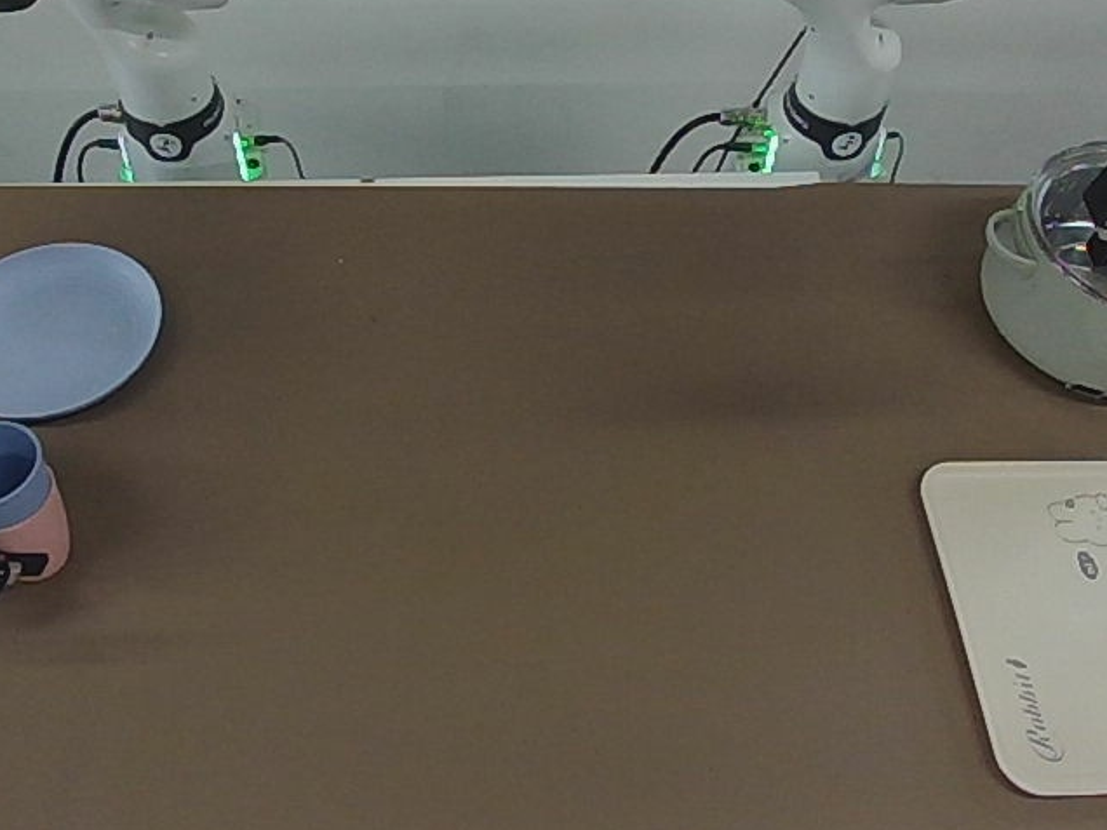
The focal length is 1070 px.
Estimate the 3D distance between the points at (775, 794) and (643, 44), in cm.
135.2
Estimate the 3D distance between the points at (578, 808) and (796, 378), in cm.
48.9
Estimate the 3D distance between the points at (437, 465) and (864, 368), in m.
0.45
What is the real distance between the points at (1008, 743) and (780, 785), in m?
0.19
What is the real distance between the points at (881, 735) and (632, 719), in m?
0.21
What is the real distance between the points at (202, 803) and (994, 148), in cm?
186.7
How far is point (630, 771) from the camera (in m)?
0.86
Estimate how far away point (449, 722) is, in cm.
88.1
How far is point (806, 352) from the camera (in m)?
1.11
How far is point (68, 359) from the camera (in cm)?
108.2
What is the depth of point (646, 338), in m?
1.12
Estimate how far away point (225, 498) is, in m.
1.00
